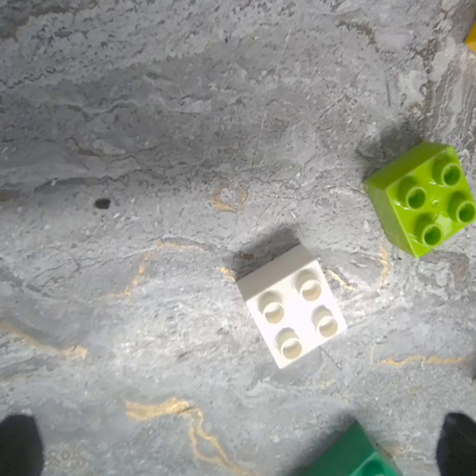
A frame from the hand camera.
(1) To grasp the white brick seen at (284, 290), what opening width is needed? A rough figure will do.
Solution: That'd be about 3 cm.
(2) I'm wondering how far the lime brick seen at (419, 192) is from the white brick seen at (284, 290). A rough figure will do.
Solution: Estimated: 6 cm.
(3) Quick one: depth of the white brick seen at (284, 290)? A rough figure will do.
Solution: It's roughly 16 cm from the lens.
